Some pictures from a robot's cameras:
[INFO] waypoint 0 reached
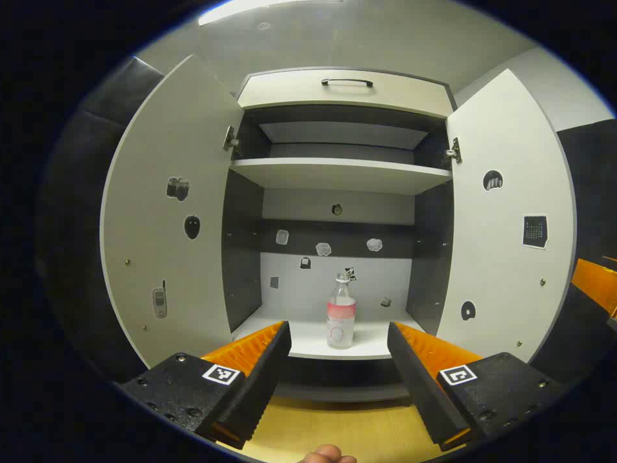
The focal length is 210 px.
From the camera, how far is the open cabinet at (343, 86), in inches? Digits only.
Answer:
13.7
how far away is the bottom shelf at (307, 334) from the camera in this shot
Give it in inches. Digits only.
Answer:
18.2
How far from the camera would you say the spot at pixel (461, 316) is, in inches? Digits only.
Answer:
10.2
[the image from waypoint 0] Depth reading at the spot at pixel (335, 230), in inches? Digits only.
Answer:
24.7
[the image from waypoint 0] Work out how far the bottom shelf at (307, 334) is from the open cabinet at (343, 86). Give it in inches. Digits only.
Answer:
26.6
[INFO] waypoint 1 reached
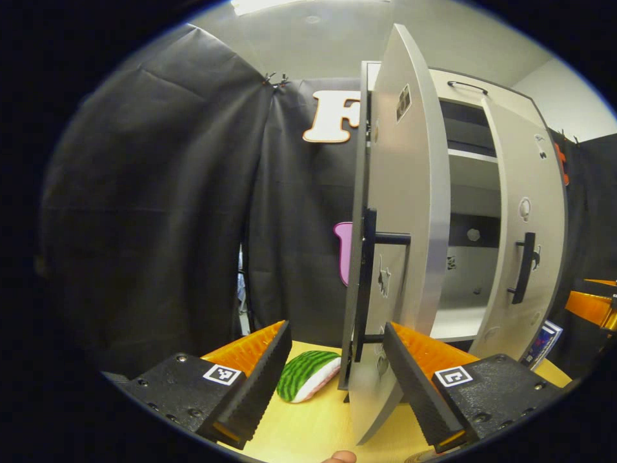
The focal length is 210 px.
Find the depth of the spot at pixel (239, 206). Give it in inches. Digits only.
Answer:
27.8
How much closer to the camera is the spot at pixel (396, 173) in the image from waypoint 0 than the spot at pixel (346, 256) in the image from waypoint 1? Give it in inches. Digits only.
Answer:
11.4
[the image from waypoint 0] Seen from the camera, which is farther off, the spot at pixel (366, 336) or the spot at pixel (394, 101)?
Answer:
spot at pixel (366, 336)
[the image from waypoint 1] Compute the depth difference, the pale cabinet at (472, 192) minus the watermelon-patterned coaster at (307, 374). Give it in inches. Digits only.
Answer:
2.8
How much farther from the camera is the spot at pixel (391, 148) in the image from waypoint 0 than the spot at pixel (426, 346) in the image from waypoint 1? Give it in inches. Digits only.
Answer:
20.0
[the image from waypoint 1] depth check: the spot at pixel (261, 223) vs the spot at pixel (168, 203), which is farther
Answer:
spot at pixel (261, 223)
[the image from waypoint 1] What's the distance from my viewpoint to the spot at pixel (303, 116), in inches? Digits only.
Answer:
29.0
